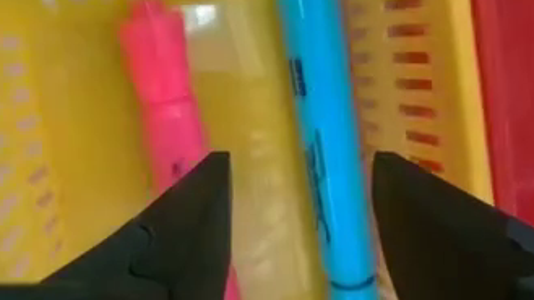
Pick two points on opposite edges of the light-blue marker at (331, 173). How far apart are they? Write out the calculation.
Real size ≈ 1.5 cm
Edge pixels: (309, 177), (361, 169)
Size in the image = sqrt((361 - 309)^2 + (177 - 169)^2) = 53 px
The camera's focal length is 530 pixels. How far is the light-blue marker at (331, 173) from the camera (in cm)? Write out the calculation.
Depth = focal length * real size / size in the image = 530 * 1.5 / 53 = 15.0 cm
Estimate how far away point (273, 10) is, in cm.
16.3
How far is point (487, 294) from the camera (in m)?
0.063
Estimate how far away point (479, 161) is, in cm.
12.2
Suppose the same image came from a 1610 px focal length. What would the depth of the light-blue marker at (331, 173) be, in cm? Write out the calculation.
Depth = focal length * real size / size in the image = 1610 * 1.5 / 53 = 45.6 cm
